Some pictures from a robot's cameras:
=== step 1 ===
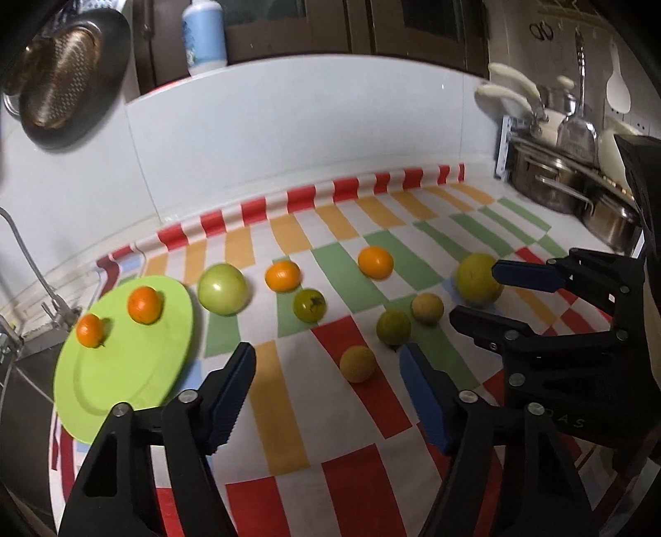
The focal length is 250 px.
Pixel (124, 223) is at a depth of 304 mm.
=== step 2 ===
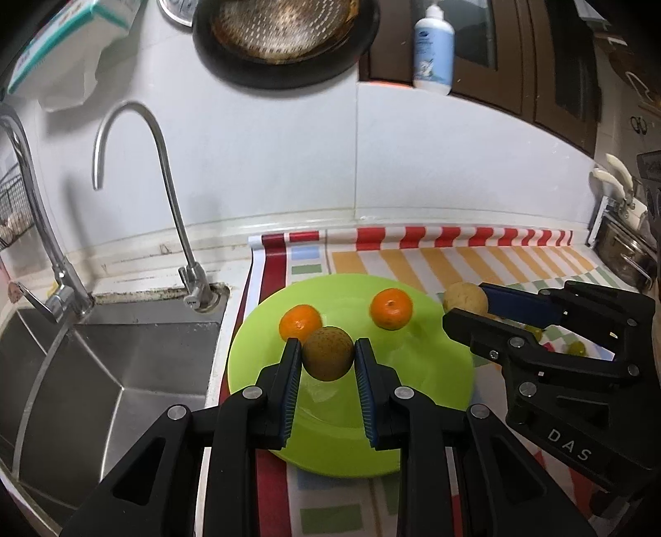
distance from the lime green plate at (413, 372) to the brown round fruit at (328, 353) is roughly 134 mm
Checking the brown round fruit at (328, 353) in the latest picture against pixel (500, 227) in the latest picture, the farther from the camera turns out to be pixel (500, 227) in the latest picture.
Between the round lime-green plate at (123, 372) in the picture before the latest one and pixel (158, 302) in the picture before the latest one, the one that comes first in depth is the round lime-green plate at (123, 372) in the picture before the latest one.
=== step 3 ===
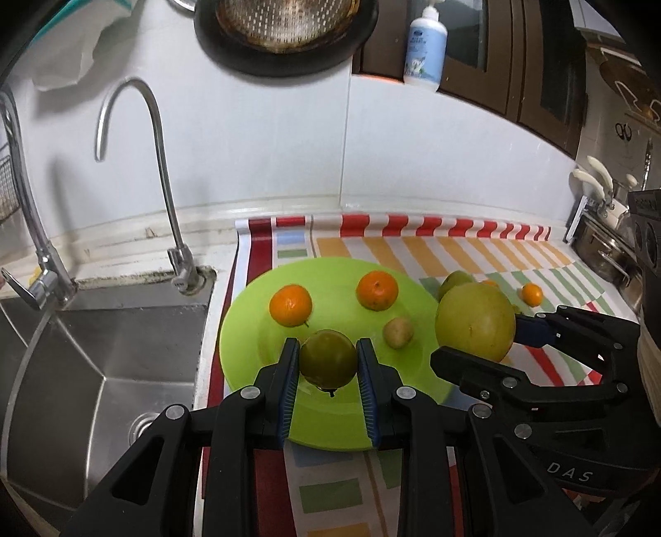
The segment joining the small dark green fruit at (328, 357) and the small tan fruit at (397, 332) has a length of 133 mm.
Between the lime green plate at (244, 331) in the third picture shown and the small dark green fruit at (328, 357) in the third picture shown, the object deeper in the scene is the lime green plate.
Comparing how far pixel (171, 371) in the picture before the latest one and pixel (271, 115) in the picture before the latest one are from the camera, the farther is pixel (271, 115) in the picture before the latest one.
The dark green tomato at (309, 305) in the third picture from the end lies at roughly 208 mm from the camera.
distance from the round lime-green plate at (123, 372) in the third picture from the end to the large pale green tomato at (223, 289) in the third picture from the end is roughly 142 mm
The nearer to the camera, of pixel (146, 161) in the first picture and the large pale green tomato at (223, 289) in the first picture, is the large pale green tomato at (223, 289) in the first picture.
